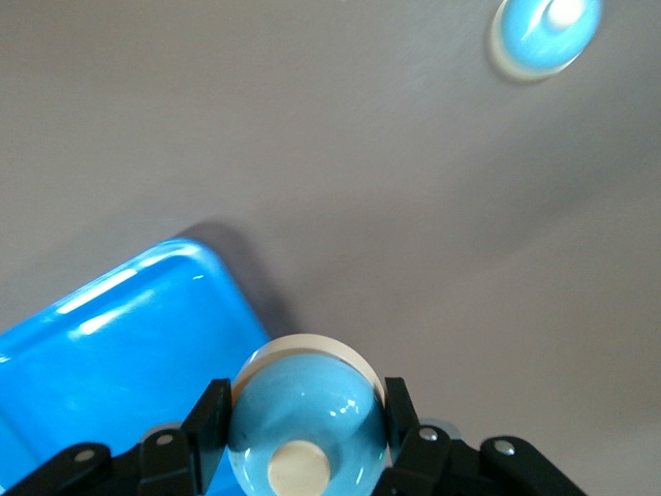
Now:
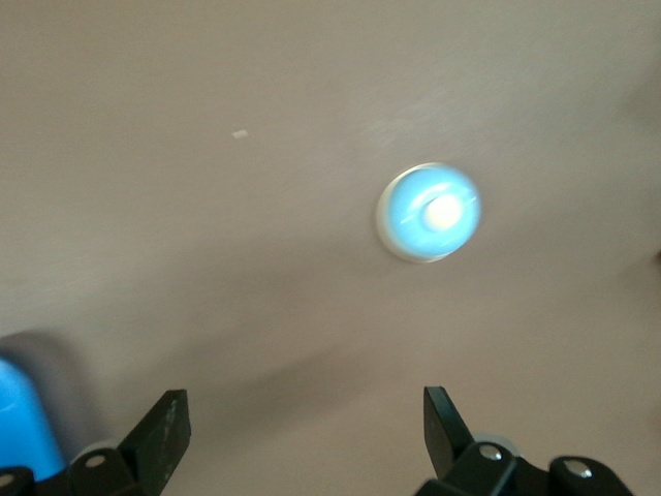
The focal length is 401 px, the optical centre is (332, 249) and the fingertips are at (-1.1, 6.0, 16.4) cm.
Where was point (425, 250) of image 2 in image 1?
[545, 62]
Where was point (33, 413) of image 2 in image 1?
[224, 281]
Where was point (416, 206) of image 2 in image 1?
[537, 12]
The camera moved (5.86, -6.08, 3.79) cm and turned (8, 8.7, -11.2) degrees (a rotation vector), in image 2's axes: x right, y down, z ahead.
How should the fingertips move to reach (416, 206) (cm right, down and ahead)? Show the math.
Same point in image 1: (537, 12)
Lens distortion: small
Corrected for the turn = (537, 12) rotated by (-8, -8.7, 11.2) degrees = (487, 127)
Disparity in y = 127 − 206 = -79 px
Pixels from centre = 127 − 249 = -122 px
Depth = (focal length × move down − pixels from centre × move ahead) ÷ disparity = (401 × (-6.08) − (-122) × 3.79) ÷ (-79) = (-2438.08 − (-462.38)) ÷ (-79) = -1975.7 ÷ (-79) = 25.0 cm
Right of the camera = (x − centre x) × depth ÷ focal length = (416 − 332) × 25.0 ÷ 401 = 5.2 cm
Down from the camera = (y − centre y) × depth ÷ focal length = (206 − 249) × 25.0 ÷ 401 = -2.7 cm
Offset = (right, down, depth) − fingertips = (5.2, -2.7, 25.0) − (-1.1, 6.0, 16.4) = (6.3, -8.7, 8.6) cm
Between the fingers? no
